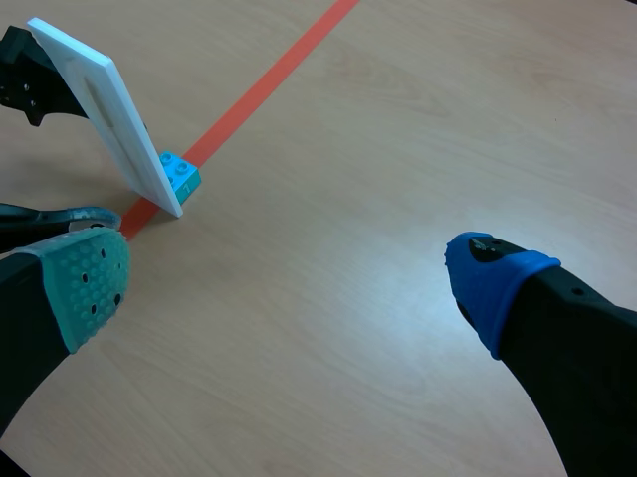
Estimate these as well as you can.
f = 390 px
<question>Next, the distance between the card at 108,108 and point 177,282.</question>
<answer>13.1 cm</answer>
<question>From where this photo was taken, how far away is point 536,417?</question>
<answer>26.9 cm</answer>
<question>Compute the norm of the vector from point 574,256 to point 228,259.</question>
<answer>28.6 cm</answer>
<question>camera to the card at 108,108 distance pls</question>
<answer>21.8 cm</answer>
